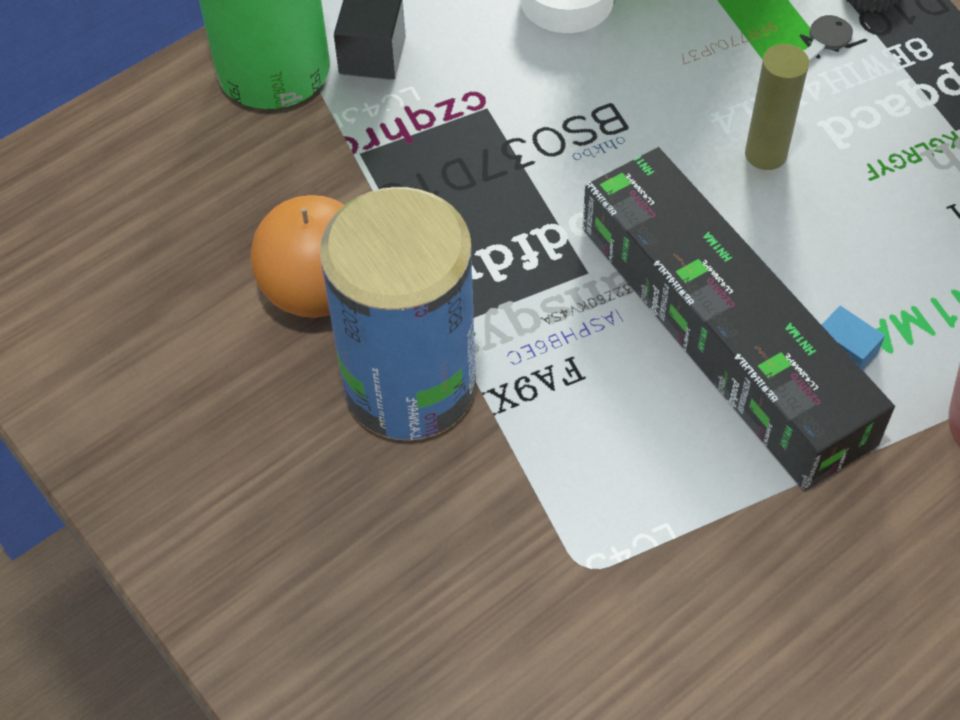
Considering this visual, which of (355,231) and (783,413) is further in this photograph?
(783,413)

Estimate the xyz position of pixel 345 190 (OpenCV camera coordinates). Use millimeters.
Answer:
(-74, -93, 839)

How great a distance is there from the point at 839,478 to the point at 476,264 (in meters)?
0.22

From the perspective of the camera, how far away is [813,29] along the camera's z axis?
89.3 centimetres

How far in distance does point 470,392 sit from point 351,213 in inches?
4.79

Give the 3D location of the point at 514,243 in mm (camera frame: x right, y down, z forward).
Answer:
(18, -62, 817)

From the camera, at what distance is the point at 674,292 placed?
75.5cm

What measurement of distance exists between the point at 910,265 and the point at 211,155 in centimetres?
38.4

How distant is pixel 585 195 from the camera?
0.80 metres

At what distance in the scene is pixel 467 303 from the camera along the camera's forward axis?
27.05 inches

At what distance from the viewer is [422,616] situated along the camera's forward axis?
2.309 ft

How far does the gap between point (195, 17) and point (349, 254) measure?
0.74m

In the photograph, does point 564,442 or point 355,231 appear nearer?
point 355,231

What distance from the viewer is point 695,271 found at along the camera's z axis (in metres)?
0.76

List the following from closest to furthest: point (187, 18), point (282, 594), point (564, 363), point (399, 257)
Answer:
point (399, 257)
point (282, 594)
point (564, 363)
point (187, 18)

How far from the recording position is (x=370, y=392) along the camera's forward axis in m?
0.72

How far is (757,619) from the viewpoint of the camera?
70.0 cm

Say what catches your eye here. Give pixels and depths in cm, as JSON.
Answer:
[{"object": "block", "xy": [370, 37], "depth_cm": 85.5}, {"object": "box", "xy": [735, 318], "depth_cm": 74.2}]
